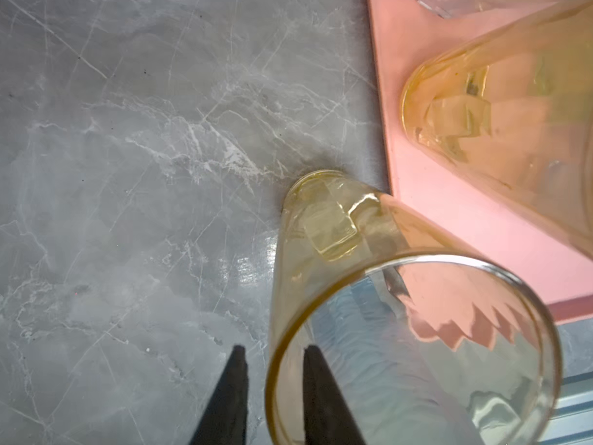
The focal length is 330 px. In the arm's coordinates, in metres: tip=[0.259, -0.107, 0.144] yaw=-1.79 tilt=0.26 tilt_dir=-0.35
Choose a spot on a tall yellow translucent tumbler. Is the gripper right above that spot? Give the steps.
Tall yellow translucent tumbler: pixel (591, 110)
Spot straight below the gripper: (278, 364)
Offset right in the picture: about 0.069 m
Offset up in the picture: about 0.069 m
Picture right, in the arm's axes = (cos(yaw), sin(yaw)) = (cos(-1.79), sin(-1.79)) = (-0.217, -0.976)
Picture up, in the arm's axes = (-sin(yaw), cos(yaw)) = (0.976, -0.217)
Move = offset right * picture right + offset up * picture up = 0.069 * (-0.217, -0.976) + 0.069 * (0.976, -0.217) = (0.052, -0.082) m
New position = tip + move = (0.259, -0.107) + (0.052, -0.082) = (0.311, -0.189) m
Distance to move = sqrt(0.052^2 + (-0.082)^2) = 0.097 m
Lined up (within 0.02 m)? 0.097 >= 0.02, so no
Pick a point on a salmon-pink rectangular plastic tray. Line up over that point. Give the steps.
Salmon-pink rectangular plastic tray: pixel (412, 35)
Spot straight below the gripper: (278, 364)
Offset right in the picture: about 0.087 m
Offset up in the picture: about 0.107 m
Picture right, in the arm's axes = (cos(yaw), sin(yaw)) = (cos(-1.79), sin(-1.79)) = (-0.217, -0.976)
Picture up, in the arm's axes = (-sin(yaw), cos(yaw)) = (0.976, -0.217)
Move = offset right * picture right + offset up * picture up = 0.087 * (-0.217, -0.976) + 0.107 * (0.976, -0.217) = (0.086, -0.108) m
New position = tip + move = (0.259, -0.107) + (0.086, -0.108) = (0.345, -0.215) m
Distance to move = sqrt(0.086^2 + (-0.108)^2) = 0.138 m
Lined up before moving (within 0.02 m)? 0.138 >= 0.02, so no
